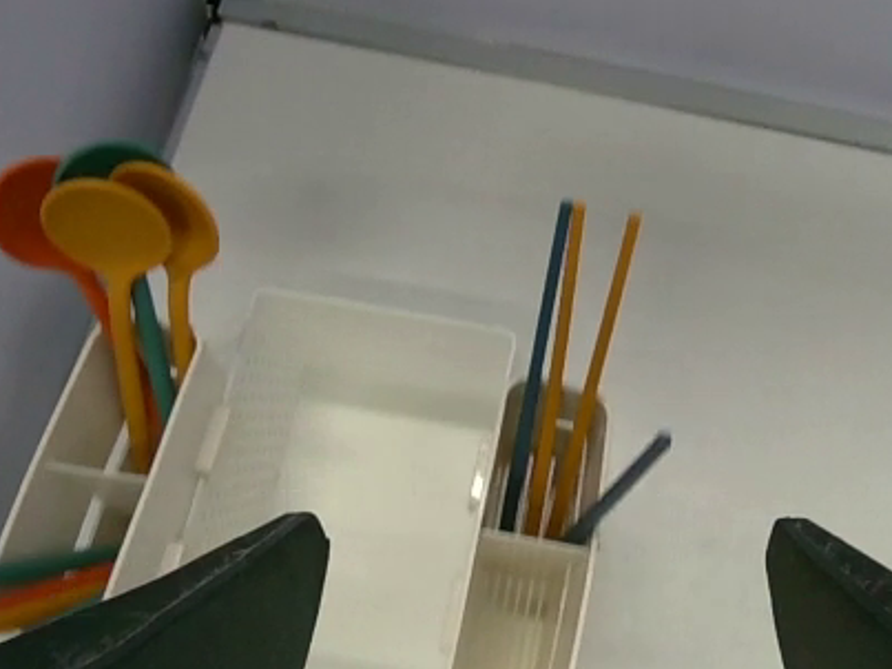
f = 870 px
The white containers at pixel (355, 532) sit 0.451 m from the camera.
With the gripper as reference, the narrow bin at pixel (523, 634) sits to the left.
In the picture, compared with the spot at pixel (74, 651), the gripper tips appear higher.
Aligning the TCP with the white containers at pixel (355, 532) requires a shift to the left.
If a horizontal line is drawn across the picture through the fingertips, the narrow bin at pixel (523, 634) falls below it.
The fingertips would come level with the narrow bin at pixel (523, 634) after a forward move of 0.102 m.
